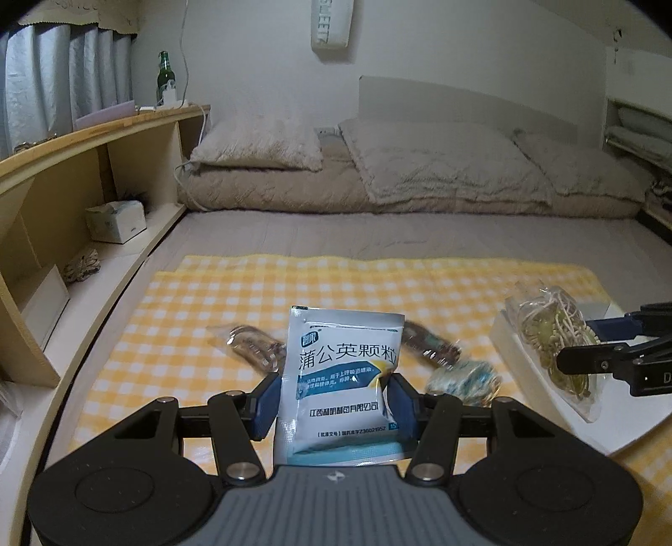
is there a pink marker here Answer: No
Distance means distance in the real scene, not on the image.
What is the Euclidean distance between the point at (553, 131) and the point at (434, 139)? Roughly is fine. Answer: 32 in
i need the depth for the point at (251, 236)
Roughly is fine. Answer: 27 in
